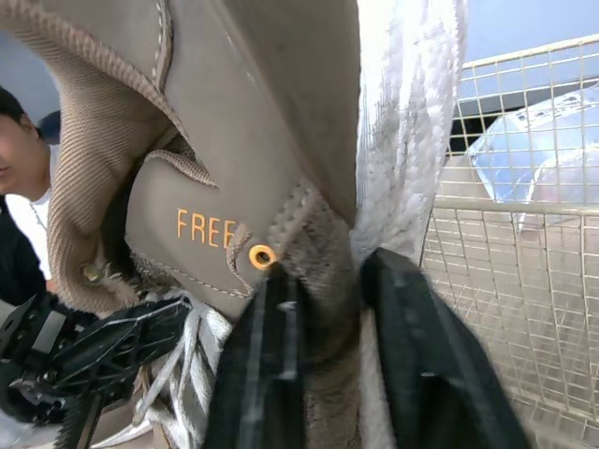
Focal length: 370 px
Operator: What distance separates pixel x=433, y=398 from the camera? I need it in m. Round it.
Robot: 0.06m
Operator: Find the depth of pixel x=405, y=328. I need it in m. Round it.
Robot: 0.07m
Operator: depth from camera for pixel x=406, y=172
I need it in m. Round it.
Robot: 0.10m
